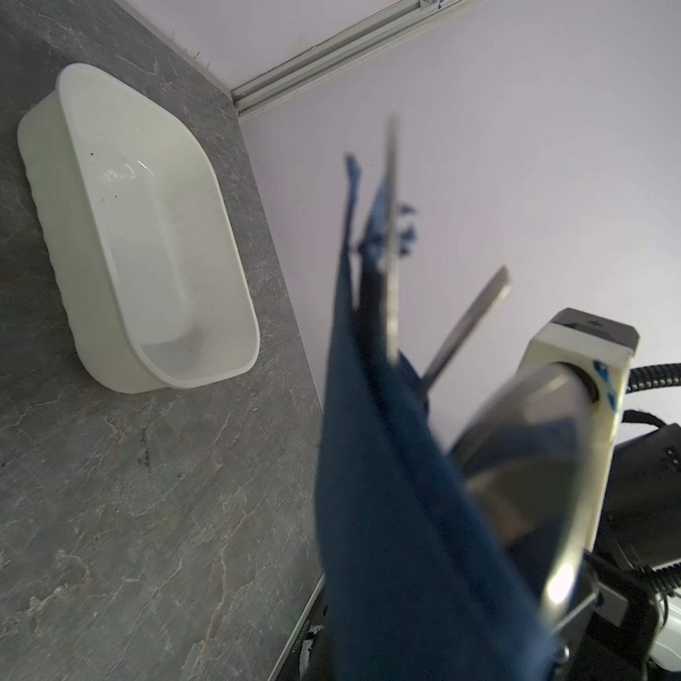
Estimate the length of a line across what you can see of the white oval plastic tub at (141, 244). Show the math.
Physical size ≈ 17.3 cm
Edges: (48, 250), (222, 200)
Apparent size = √((222 - 48)² + (250 - 200)²) = 181 px
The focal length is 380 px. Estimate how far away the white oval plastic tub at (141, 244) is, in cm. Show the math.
Depth = focal length × physical size / apparent size = 380 × 17.3 / 181 = 36.3 cm
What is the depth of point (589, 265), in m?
0.636
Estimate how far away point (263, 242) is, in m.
0.625
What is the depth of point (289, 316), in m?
0.641
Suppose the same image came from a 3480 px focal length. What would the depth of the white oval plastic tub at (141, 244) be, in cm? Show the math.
Depth = focal length × physical size / apparent size = 3480 × 17.3 / 181 = 332.6 cm
